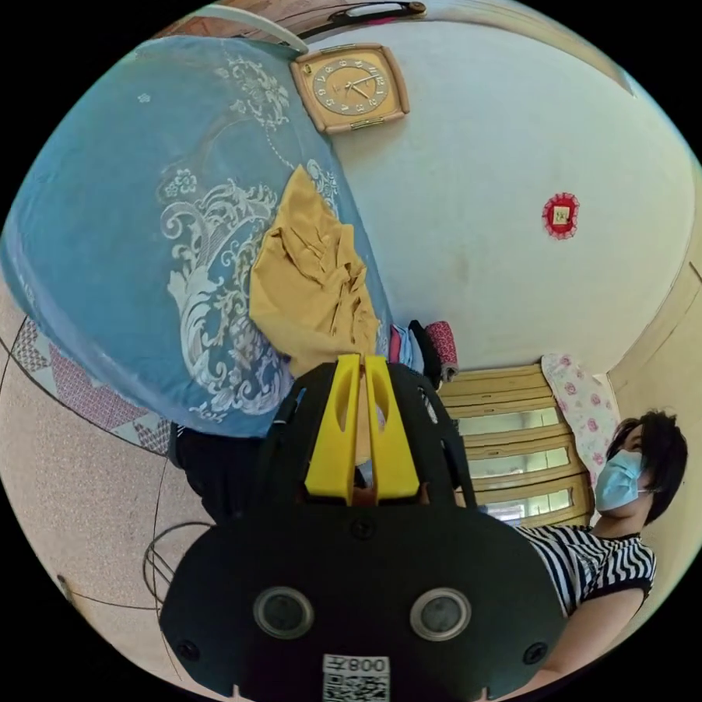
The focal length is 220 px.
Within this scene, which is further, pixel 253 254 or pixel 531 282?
pixel 531 282

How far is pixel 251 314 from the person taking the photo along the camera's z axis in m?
0.342

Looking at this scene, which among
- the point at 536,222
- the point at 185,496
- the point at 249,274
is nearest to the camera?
the point at 249,274

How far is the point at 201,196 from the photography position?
0.782ft

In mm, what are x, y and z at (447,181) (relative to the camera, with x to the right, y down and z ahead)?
(465, -858, 844)

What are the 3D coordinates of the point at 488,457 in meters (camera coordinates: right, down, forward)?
(1.310, 1.003, 1.674)

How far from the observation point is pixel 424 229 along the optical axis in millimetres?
1092

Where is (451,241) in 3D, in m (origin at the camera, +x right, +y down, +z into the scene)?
(0.583, -0.653, 1.118)

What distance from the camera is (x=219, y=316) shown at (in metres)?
0.280

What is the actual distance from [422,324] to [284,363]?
59.57 inches

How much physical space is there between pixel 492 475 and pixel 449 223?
212.4cm

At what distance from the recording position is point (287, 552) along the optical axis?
3.9cm

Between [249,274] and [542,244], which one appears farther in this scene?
[542,244]

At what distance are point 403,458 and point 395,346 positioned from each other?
1419mm

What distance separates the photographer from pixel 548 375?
5.794ft

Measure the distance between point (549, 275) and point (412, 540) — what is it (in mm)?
1875

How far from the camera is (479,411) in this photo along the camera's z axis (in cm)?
190.9

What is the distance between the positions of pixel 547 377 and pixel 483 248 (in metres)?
1.726

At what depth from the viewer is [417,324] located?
60.77 inches

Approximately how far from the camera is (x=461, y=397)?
6.716 feet

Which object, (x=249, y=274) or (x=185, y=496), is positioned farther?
(x=185, y=496)

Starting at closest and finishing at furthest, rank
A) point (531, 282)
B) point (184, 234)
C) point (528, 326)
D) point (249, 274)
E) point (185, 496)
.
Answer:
point (184, 234) < point (249, 274) < point (185, 496) < point (531, 282) < point (528, 326)

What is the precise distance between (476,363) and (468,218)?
62.97 inches
